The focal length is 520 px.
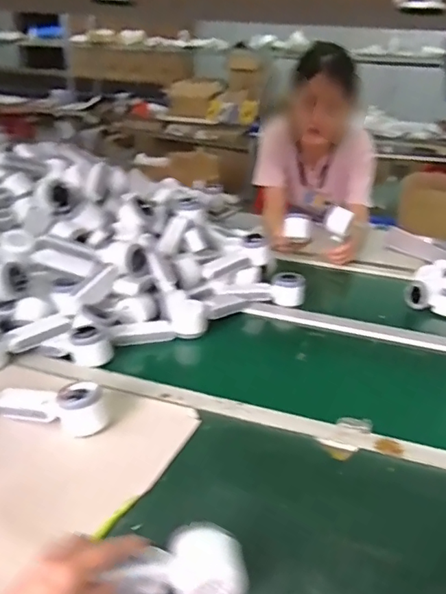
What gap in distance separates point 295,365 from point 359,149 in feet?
3.05

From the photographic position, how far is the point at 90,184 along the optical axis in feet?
3.96

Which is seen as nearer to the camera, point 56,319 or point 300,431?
point 300,431

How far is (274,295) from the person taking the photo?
1097 mm

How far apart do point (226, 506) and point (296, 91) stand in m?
1.27

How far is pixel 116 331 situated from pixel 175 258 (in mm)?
247

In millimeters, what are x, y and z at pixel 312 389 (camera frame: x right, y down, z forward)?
(174, 181, 990)

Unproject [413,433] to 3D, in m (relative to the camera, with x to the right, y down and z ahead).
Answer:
(0.378, 0.270, 0.985)

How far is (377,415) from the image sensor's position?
989 mm

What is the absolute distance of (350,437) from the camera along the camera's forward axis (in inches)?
26.60

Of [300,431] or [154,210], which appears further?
[154,210]

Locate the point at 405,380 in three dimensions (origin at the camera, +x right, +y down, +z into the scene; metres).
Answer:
(0.353, 0.161, 0.972)

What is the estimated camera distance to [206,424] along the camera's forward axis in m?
0.69

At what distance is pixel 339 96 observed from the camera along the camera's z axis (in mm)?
1547

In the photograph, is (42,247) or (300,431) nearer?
(300,431)

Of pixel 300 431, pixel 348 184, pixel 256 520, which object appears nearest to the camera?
pixel 256 520

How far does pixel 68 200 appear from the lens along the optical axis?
1120 millimetres

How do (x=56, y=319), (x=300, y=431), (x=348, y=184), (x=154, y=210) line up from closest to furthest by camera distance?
(x=300, y=431)
(x=56, y=319)
(x=154, y=210)
(x=348, y=184)

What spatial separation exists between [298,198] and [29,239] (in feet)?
3.25

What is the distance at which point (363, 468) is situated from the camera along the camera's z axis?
62.1 cm

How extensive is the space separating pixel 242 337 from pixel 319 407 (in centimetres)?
20.4

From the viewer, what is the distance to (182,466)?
0.62 m

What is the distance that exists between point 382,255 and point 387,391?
0.62 meters
